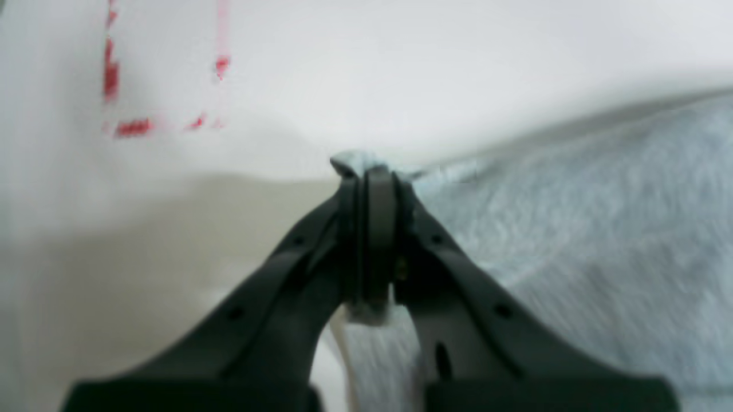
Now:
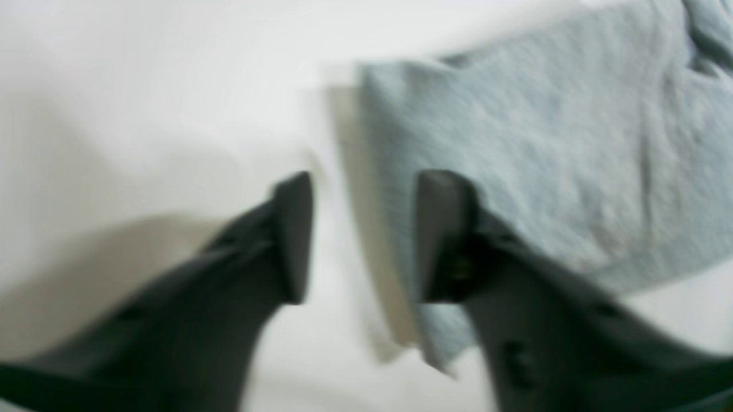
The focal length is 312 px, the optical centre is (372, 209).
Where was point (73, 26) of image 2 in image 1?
[475, 92]
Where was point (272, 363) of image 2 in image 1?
out of view
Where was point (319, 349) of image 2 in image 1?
out of view
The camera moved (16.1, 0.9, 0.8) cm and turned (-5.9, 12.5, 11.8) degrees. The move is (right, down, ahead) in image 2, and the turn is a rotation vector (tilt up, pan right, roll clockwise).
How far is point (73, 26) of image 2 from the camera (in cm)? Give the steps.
Same point in image 1: (475, 92)
Lens distortion: too large to triangulate
Depth ≈ 16.0 cm
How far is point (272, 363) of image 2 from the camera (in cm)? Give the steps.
Same point in image 1: out of view, so can't triangulate
Depth ≈ 16.5 cm
